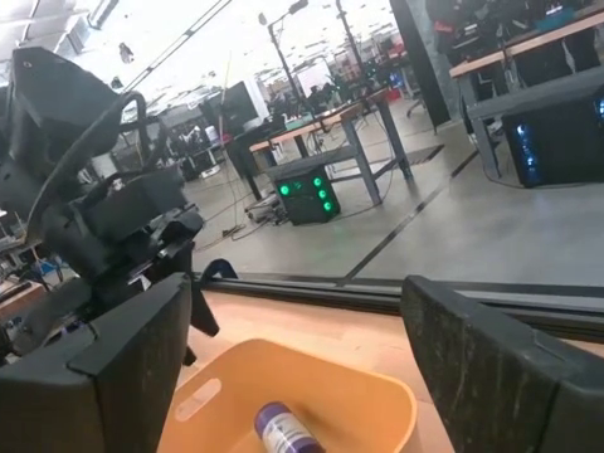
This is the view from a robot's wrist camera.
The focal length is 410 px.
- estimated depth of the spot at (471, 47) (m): 3.0
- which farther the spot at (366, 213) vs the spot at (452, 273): spot at (366, 213)
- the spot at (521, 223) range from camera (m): 2.4
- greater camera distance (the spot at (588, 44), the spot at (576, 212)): spot at (588, 44)
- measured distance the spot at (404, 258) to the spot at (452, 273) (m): 0.4
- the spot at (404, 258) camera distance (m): 2.5
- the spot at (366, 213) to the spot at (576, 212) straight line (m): 1.5
